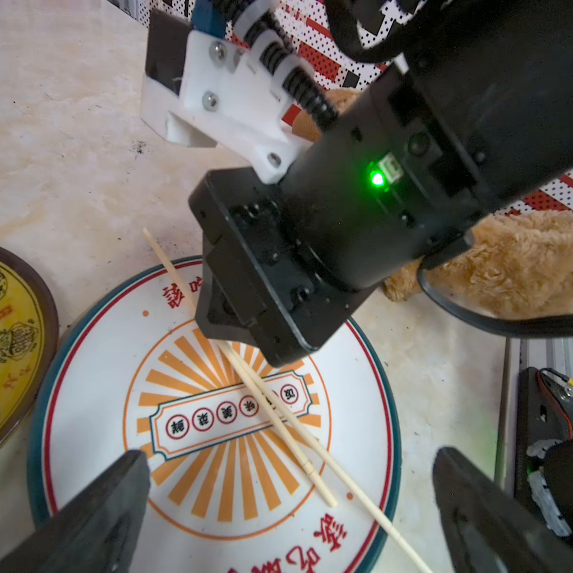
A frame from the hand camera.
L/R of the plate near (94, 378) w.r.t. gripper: Left
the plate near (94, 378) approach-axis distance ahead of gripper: 7.1 cm
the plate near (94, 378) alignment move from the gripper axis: Left by 10.5 cm, down by 3.3 cm
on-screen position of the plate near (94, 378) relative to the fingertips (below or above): Above
